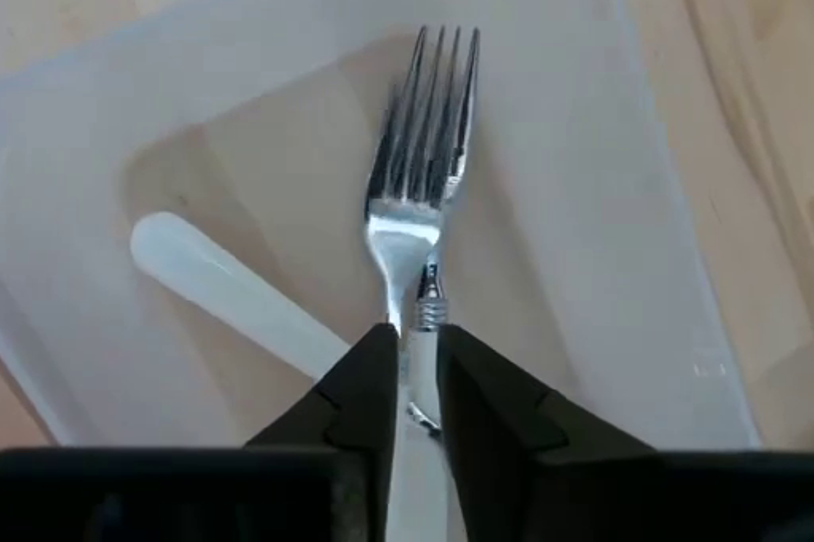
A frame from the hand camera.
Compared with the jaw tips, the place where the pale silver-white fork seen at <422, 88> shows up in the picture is higher.
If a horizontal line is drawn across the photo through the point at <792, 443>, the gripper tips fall above it.
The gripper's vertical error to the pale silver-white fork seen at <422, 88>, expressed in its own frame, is 0.05 m up.
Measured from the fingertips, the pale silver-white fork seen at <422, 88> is 0.08 m away.
